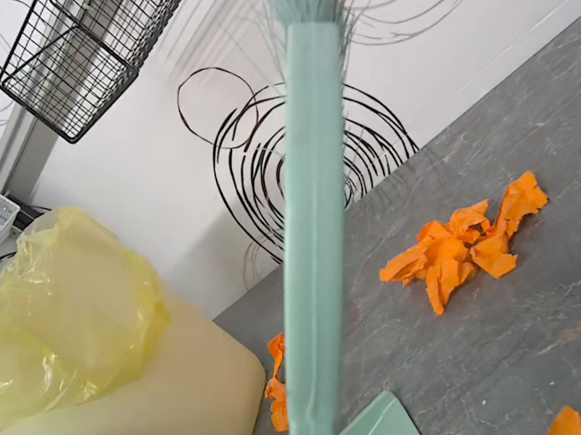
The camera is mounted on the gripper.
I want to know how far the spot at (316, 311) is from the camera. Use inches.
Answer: 3.4 inches
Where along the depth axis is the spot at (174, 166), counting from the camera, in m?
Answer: 0.816 meters
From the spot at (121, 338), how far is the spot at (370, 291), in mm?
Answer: 240 millimeters
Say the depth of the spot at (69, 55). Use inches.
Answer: 24.9 inches
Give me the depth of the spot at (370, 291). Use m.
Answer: 0.524 meters
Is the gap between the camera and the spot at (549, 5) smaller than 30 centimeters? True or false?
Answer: false
